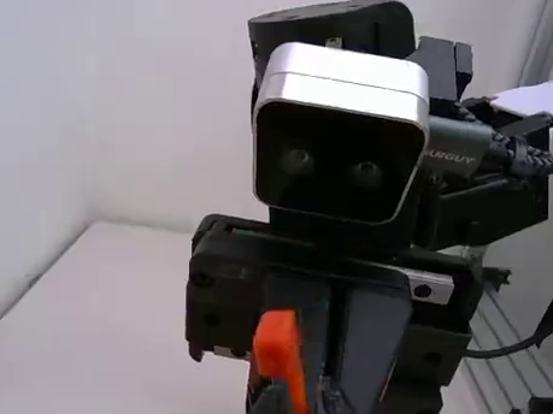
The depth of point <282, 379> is 8 cm.
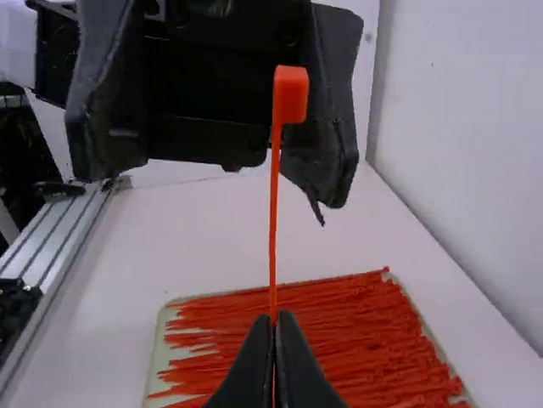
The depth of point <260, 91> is 14 cm.
